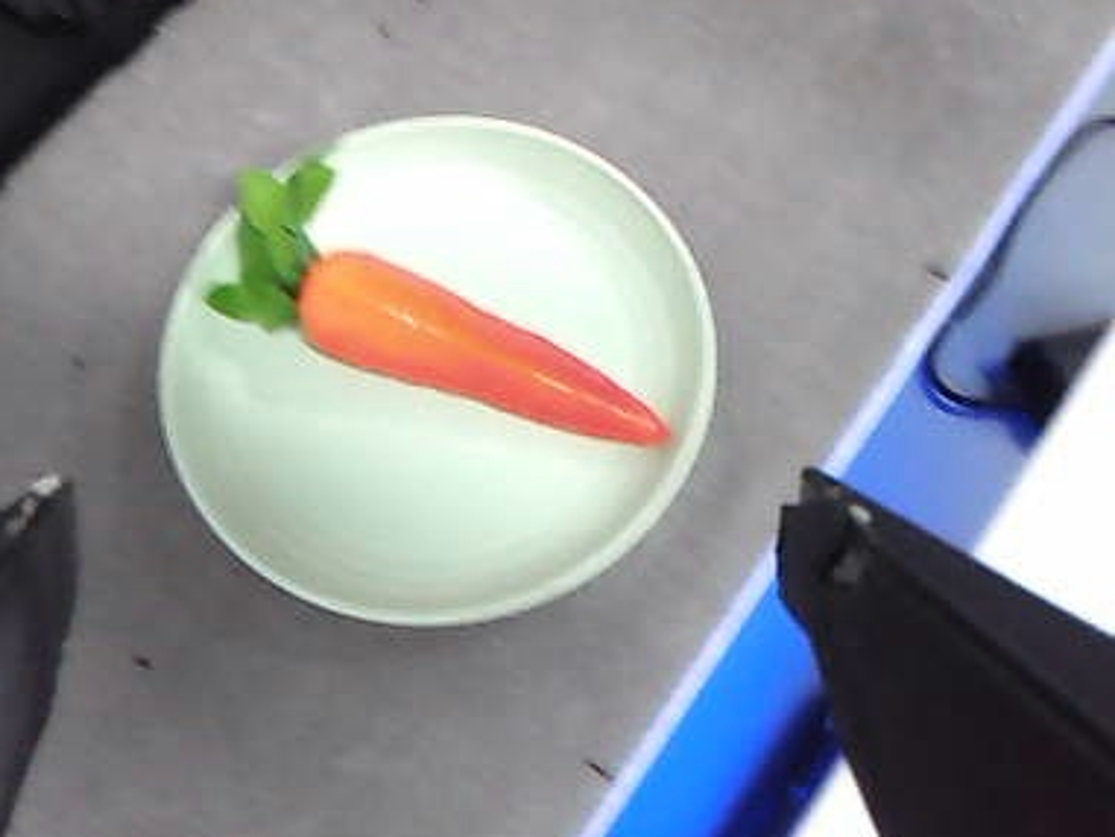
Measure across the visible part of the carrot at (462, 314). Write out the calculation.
Actual size ≈ 14.4 cm
Opposite edges: (238, 224), (601, 371)
Size in pixels = √((601 − 238)² + (371 − 224)²) = 392 px
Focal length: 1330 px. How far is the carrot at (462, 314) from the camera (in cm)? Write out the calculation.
Depth = focal length × actual size / size in pixels = 1330 × 14.4 / 392 = 48.9 cm
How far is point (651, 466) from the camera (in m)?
0.462
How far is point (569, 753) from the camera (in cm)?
43.6
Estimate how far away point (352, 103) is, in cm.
57.1
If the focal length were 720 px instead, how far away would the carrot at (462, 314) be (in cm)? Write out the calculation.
Depth = focal length × actual size / size in pixels = 720 × 14.4 / 392 = 26.4 cm
